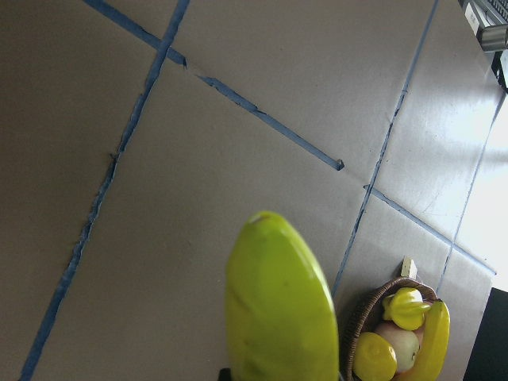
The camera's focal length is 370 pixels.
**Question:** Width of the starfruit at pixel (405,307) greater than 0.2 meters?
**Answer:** No

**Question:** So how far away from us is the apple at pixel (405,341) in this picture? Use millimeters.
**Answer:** Approximately 621 millimeters.

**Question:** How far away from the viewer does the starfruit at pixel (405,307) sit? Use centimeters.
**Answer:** Maybe 62.6 centimeters.

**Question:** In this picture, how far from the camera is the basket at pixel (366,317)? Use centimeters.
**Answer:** Roughly 58.2 centimeters from the viewpoint.

